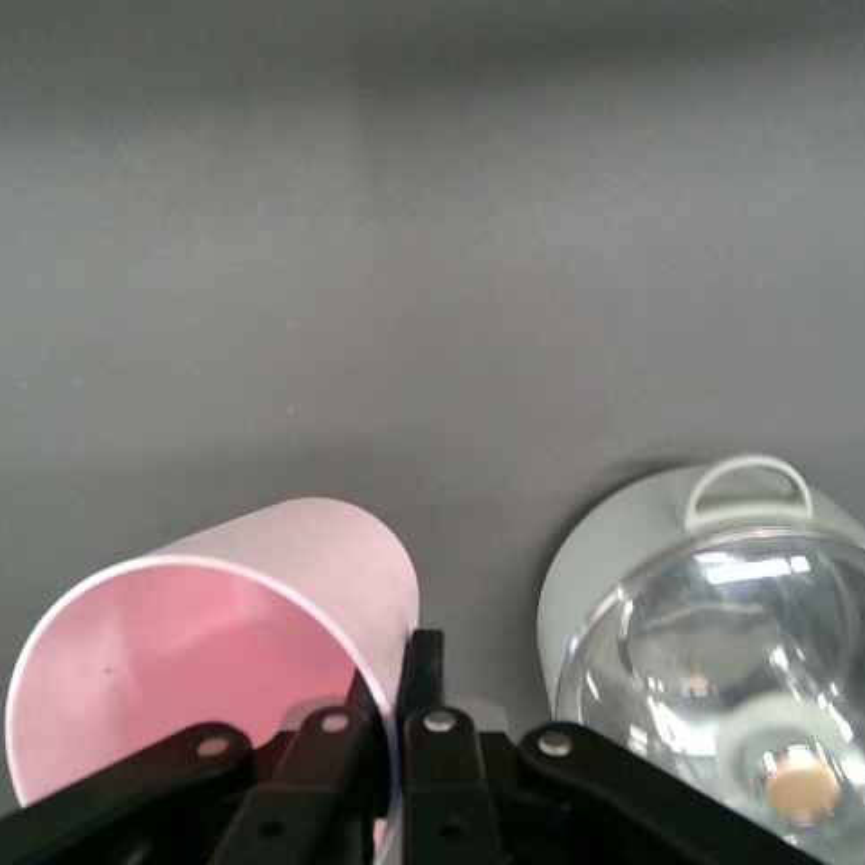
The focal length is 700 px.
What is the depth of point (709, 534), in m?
0.383
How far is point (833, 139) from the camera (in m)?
0.447
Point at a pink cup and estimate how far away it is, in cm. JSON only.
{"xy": [244, 626], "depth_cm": 22.3}
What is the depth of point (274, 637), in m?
0.227
